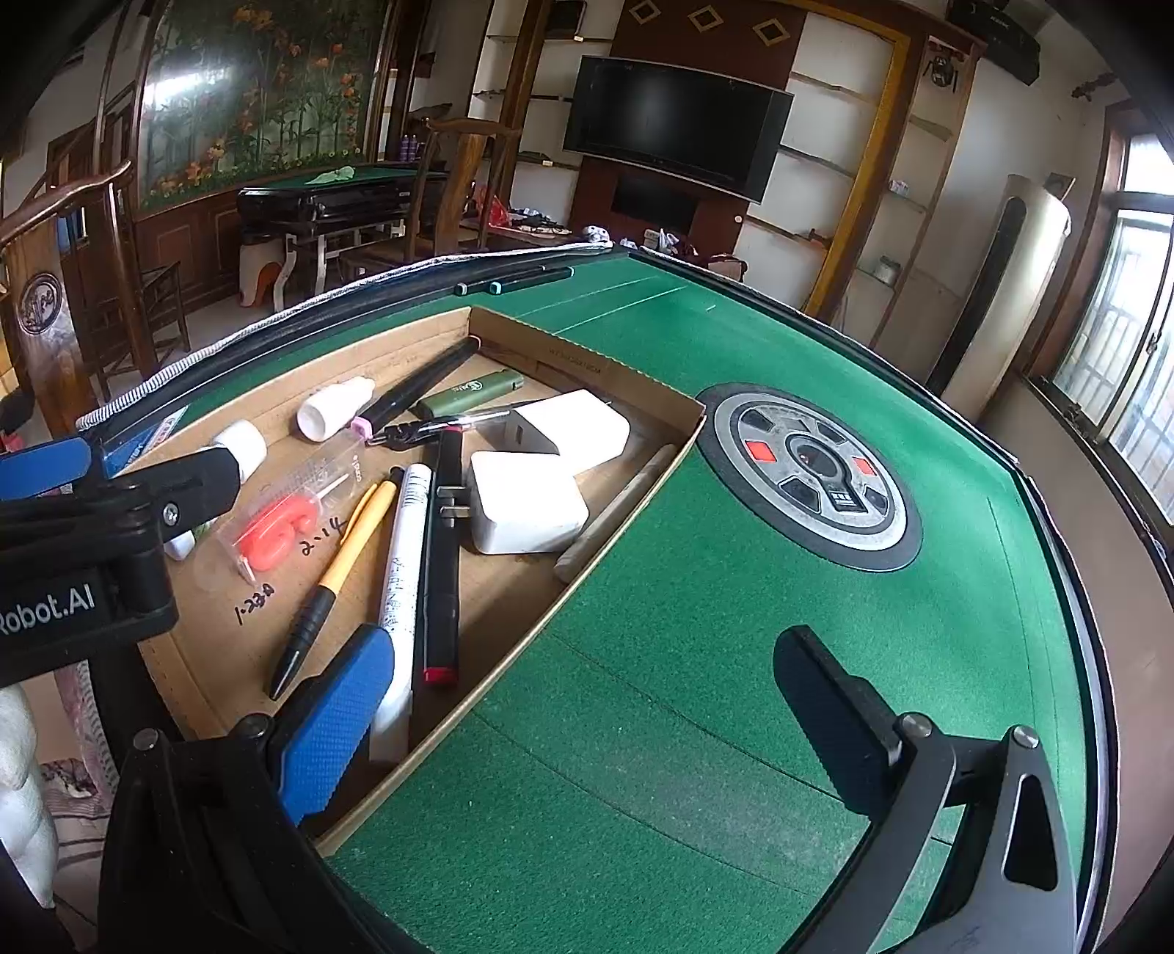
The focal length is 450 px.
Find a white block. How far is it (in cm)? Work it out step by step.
Position in the image: (527, 505)
Edges: (470, 503), (582, 499)
Size in the image = √((582 − 470)² + (503 − 499)²) = 112 px
Actual size ≈ 5.1 cm
Depth = focal length × actual size ÷ size in the image = 450 × 5.1 ÷ 112 = 20.5 cm
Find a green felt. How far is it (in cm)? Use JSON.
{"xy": [633, 793], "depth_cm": 14.2}
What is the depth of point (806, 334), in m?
0.637
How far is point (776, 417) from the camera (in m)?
0.379
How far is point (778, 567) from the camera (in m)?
0.245
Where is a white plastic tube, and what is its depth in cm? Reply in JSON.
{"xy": [401, 581], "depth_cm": 16.8}
